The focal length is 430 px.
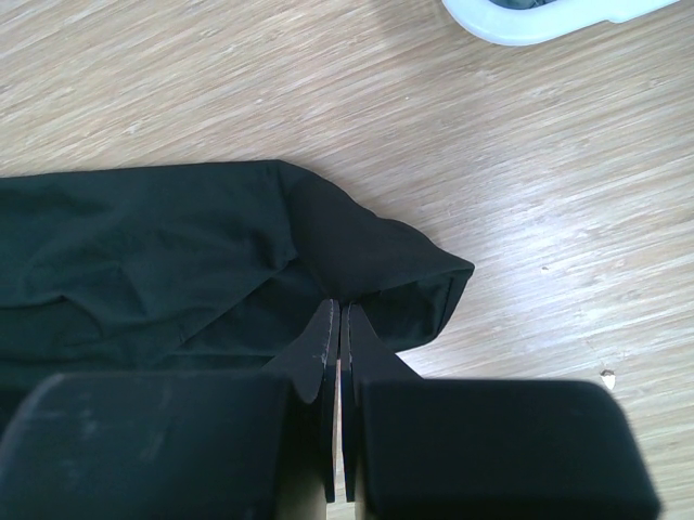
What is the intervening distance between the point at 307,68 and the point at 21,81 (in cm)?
22.8

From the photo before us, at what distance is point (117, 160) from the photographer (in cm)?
32.4

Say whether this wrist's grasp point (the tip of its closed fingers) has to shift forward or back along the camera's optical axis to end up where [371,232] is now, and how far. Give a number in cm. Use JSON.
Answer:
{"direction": "forward", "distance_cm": 12.2}

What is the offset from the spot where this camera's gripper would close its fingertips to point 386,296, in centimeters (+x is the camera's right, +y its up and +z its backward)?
(2.9, -0.7, -14.4)

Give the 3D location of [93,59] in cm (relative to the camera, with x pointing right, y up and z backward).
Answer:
(-19.1, 15.1, -31.5)

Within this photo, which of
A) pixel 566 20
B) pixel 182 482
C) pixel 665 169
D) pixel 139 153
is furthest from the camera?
pixel 139 153

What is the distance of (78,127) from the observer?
32.4cm

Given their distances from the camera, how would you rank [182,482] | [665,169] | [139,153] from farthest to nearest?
[139,153] > [665,169] > [182,482]

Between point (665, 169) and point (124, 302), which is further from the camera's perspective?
point (124, 302)

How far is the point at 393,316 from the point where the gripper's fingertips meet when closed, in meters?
0.149

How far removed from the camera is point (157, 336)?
0.330 m

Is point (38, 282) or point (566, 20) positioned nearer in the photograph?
point (566, 20)

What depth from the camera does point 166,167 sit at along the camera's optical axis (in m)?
0.317

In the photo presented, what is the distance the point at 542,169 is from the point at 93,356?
0.371m

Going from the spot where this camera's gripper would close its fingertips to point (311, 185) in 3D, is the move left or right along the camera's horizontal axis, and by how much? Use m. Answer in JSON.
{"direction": "left", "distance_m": 0.023}

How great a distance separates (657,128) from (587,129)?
0.042 metres

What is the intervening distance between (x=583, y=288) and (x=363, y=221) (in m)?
0.158

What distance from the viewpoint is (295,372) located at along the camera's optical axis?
0.272ft

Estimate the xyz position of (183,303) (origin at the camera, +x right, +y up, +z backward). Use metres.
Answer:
(-0.125, -0.034, -0.321)

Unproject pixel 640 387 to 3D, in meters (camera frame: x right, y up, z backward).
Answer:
(0.203, -0.089, -0.293)

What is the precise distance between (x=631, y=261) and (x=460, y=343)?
127mm

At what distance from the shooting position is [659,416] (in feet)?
0.964

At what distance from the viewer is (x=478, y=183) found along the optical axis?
288 mm

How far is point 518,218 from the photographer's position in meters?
0.288

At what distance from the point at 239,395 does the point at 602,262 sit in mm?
309

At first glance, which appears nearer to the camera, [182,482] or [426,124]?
[182,482]

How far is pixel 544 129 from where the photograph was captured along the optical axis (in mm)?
278
